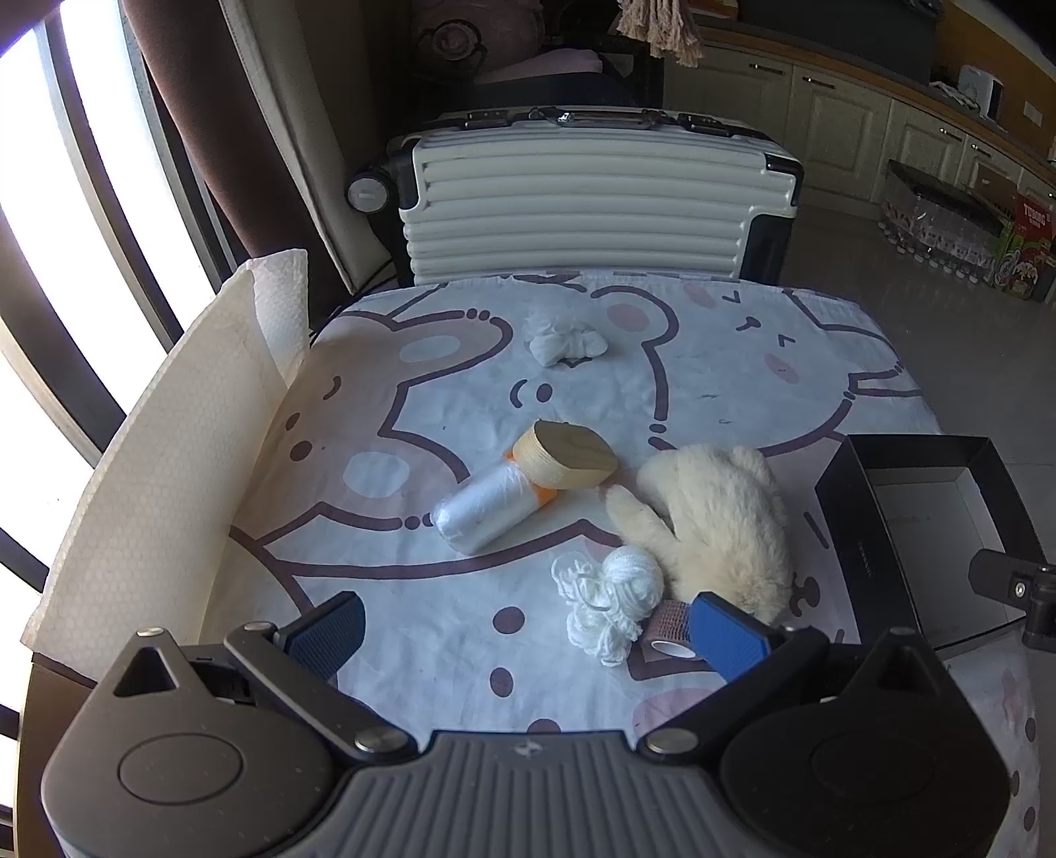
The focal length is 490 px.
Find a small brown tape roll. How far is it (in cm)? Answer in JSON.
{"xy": [670, 635], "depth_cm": 27.3}
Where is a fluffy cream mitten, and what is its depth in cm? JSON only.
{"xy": [720, 522], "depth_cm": 28.1}
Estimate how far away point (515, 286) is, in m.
0.550
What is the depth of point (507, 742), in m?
0.061
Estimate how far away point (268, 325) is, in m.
0.454
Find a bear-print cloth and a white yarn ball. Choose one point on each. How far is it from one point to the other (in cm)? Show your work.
Bear-print cloth: pixel (410, 370), depth ≈ 48.8 cm
White yarn ball: pixel (624, 592), depth ≈ 28.4 cm
Offset in the image plane ≈ 25.3 cm
Depth offset = 48.8 - 28.4 = 20.4 cm
Straight-line distance = √(offset in the image plane² + depth offset²) = √(25.3² + 20.4²) = 32.5 cm
